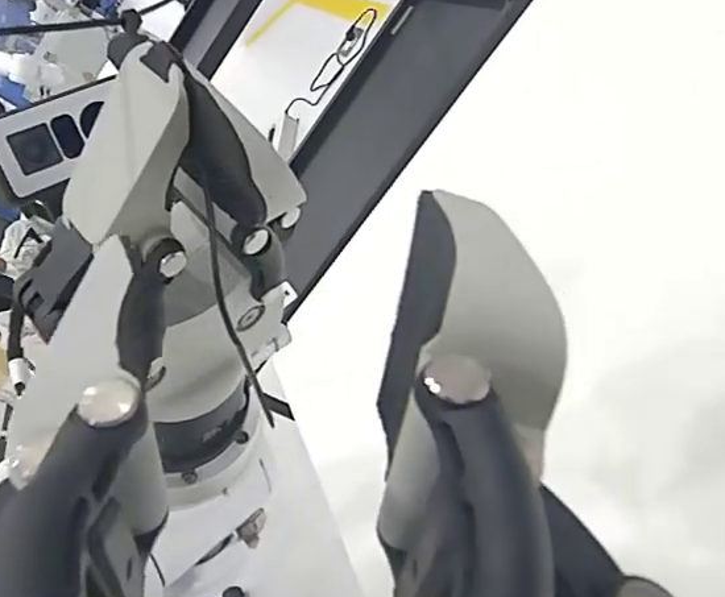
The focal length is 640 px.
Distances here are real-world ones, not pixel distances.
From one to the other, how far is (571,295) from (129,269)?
0.337m

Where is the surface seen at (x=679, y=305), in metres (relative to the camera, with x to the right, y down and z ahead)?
(0.163, 0.007, 0.353)

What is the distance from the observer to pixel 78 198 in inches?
5.71

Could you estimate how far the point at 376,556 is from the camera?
17.19 inches

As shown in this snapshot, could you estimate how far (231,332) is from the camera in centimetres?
20.3

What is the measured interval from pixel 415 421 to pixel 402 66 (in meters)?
0.940

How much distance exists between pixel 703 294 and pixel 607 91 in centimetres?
16.8

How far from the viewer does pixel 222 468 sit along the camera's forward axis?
0.264 meters

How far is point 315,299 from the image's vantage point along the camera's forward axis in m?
0.605

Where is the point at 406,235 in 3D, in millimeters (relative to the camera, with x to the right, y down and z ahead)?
(33, -44, 540)

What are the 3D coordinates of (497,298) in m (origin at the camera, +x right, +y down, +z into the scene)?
(0.018, 0.001, 0.092)

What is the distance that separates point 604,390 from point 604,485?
0.048 m

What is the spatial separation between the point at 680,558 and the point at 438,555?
28.4 centimetres

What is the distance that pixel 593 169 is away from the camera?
1.397 feet

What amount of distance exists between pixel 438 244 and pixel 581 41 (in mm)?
444

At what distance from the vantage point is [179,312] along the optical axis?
0.586 feet

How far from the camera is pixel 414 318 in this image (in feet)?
0.318

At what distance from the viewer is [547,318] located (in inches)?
3.62
